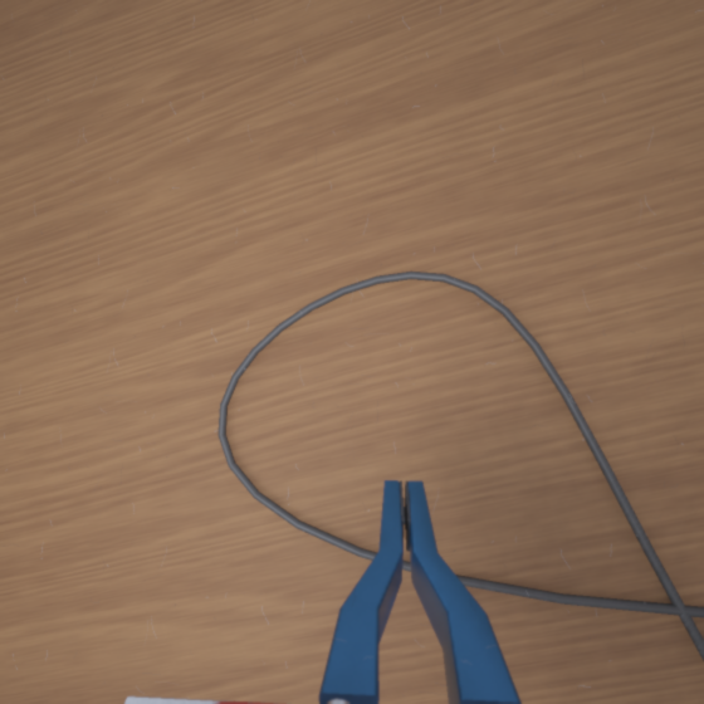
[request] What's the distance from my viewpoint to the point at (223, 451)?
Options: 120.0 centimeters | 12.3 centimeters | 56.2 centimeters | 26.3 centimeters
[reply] 26.3 centimeters
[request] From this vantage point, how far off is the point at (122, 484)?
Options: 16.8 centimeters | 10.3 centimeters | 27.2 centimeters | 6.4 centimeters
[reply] 27.2 centimeters
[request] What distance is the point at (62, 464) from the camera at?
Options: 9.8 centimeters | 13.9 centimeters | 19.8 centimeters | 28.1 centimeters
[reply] 28.1 centimeters
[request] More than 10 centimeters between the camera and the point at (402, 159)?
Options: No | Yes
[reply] Yes
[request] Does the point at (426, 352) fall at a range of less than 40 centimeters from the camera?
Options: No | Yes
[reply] Yes
